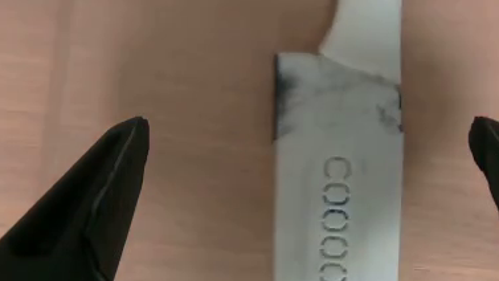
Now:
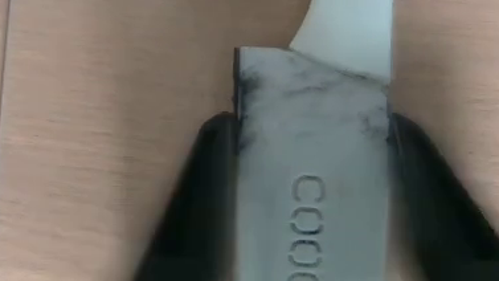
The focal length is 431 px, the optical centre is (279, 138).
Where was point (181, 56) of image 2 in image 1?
[209, 56]
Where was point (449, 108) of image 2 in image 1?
[429, 106]
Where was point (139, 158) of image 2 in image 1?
[171, 139]
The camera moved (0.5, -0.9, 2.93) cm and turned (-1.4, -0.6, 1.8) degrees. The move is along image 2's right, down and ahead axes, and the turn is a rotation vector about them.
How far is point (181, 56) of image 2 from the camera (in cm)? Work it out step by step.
In image 1: (209, 56)
Lens distortion: small
Corrected for the turn = (209, 56) rotated by (1.4, 0.6, -1.8) degrees = (211, 47)
Shift in x = 211 - 181 = 30 px
Pixels from centre = 211 - 279 = -68 px
Depth = (focal length · move right - pixels from centre · move ahead) / shift = (431 · 0.5 - (-68) · 2.93) / 30 = (215.5 - (-199.24)) / 30 = 414.74 / 30 = 13.8 cm
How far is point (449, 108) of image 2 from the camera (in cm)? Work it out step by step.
In image 1: (429, 106)
Lens distortion: small
Corrected for the turn = (429, 106) rotated by (1.4, 0.6, -1.8) degrees = (433, 90)
Shift in y = 90 - 108 = -18 px
Pixels from centre = 90 - 138 = -48 px
Depth = (focal length · move down - pixels from centre · move ahead) / shift = (431 · (-0.9) - (-48) · 2.93) / (-18) = (-387.9 - (-140.64)) / (-18) = -247.26 / (-18) = 13.7 cm
